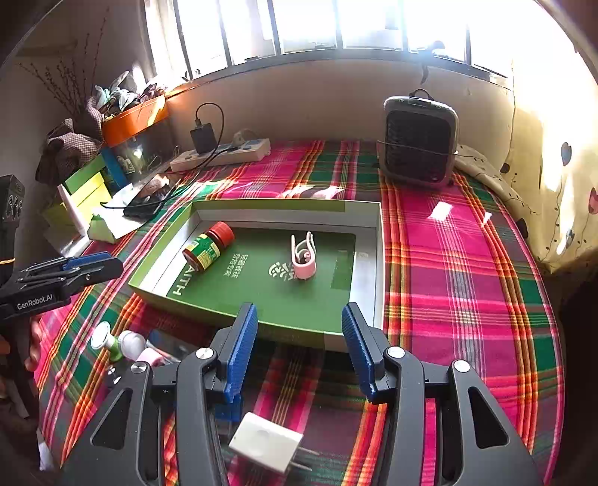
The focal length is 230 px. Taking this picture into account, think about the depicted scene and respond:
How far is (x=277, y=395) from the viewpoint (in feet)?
0.473

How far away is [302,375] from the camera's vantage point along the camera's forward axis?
15.4 centimetres

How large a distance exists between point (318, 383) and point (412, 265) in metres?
0.143

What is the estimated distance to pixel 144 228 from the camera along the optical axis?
332 millimetres

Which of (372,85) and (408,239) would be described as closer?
(408,239)

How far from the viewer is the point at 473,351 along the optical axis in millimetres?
136

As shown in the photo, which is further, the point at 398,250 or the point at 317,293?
the point at 398,250

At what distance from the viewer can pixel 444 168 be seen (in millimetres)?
261

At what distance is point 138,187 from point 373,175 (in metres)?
0.584

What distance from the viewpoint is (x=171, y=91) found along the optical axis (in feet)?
1.647

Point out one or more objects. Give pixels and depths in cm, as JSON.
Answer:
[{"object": "pink clip", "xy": [304, 258], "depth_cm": 22.1}, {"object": "power strip", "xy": [224, 155], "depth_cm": 44.7}, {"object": "red cap", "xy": [222, 233], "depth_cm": 24.2}, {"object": "green box tray", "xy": [269, 205], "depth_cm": 26.3}, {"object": "grey heater", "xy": [419, 142], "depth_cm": 26.0}, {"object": "white plug adapter", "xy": [267, 443], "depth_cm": 10.4}]

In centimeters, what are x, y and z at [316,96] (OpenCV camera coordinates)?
(4.3, -34.2, 42.5)

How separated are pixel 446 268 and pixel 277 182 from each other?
0.917 ft

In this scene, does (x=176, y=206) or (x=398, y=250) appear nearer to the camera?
(x=398, y=250)

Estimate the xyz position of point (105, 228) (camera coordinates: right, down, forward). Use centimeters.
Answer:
(-32.9, -3.8, 29.2)

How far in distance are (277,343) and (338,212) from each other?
0.490 ft

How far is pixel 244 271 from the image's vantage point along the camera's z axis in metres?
0.232

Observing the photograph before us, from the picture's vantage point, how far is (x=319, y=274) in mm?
217
